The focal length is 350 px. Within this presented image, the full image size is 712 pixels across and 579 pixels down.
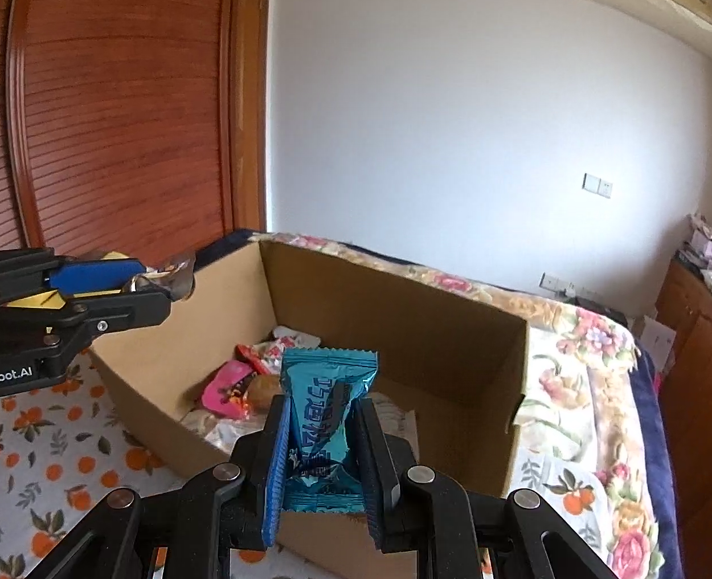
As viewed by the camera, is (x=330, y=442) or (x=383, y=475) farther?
(x=330, y=442)

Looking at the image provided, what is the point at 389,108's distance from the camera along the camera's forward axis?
5.726 ft

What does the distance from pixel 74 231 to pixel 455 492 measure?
0.913m

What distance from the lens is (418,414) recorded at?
344 mm

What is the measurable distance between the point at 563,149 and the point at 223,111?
1565 mm

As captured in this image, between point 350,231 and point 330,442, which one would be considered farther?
point 350,231

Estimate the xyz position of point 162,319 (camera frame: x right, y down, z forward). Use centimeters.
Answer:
(-9.8, 1.4, 15.8)

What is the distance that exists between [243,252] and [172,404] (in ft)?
0.588

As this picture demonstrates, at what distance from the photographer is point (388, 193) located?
6.469ft

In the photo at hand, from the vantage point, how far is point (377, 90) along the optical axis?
5.648 ft

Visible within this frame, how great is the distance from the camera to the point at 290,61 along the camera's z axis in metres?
1.797

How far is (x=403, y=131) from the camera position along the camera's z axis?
1778 millimetres

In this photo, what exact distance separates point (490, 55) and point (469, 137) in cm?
48.3

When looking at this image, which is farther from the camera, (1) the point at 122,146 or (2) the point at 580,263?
(2) the point at 580,263

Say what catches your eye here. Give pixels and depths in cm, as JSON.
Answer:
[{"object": "red-brown wooden wardrobe", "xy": [114, 108], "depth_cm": 63.4}, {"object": "orange-printed cloth", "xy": [45, 478], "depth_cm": 19.6}, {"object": "bed", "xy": [586, 349], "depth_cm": 91.5}]

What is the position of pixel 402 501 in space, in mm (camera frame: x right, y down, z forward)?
(12, 48, 70)

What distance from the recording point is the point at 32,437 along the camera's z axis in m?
0.228

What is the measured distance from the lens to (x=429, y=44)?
1.491 metres
